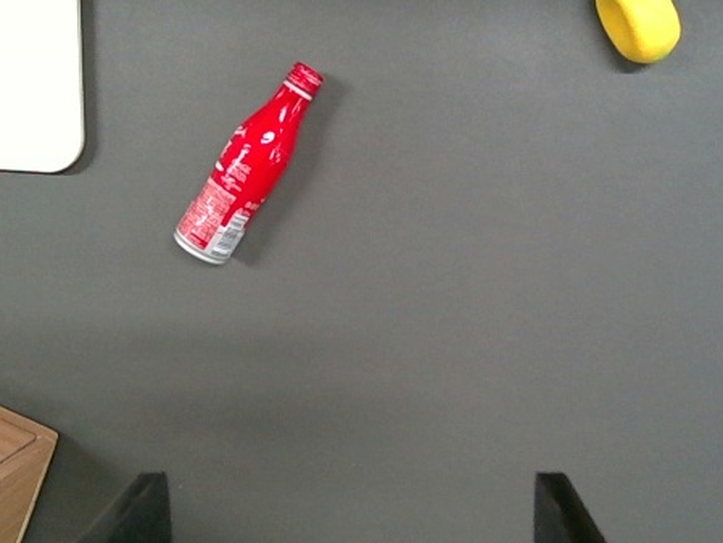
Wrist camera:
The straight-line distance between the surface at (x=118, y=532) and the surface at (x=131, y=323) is 523 millimetres.
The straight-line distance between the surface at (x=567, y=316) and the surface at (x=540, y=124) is 176 millimetres.
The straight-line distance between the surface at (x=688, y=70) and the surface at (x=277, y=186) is 373 millimetres.
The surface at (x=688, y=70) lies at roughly 520 millimetres from the camera.
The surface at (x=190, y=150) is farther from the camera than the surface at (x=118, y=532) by 457 millimetres.
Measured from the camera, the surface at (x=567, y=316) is 567 millimetres away.
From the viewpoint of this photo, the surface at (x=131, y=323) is 607 millimetres away.
